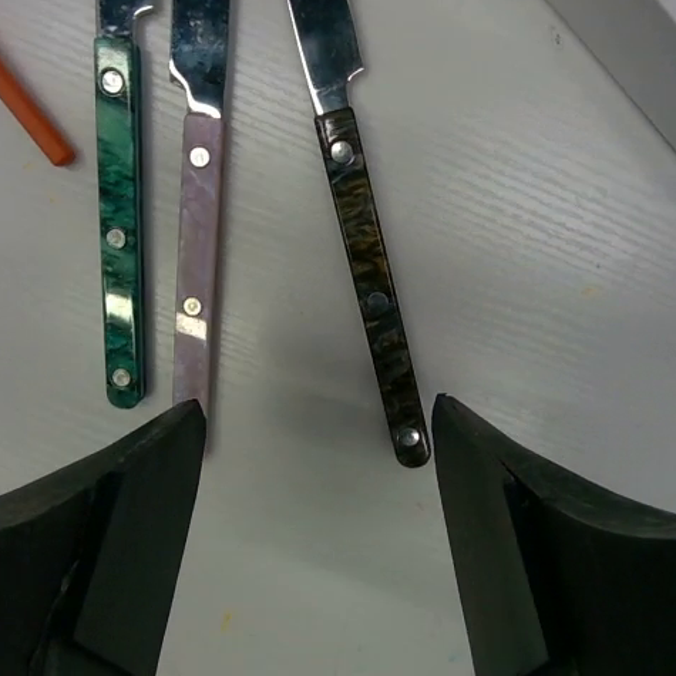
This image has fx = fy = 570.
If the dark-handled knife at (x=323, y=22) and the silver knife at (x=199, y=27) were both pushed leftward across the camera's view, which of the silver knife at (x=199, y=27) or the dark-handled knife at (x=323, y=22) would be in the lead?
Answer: The silver knife.
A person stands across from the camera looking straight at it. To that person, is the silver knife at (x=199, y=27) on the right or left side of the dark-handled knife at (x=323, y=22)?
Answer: Right.
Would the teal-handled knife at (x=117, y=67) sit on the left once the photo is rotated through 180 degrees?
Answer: No.
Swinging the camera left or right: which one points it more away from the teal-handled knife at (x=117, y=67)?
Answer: Right.
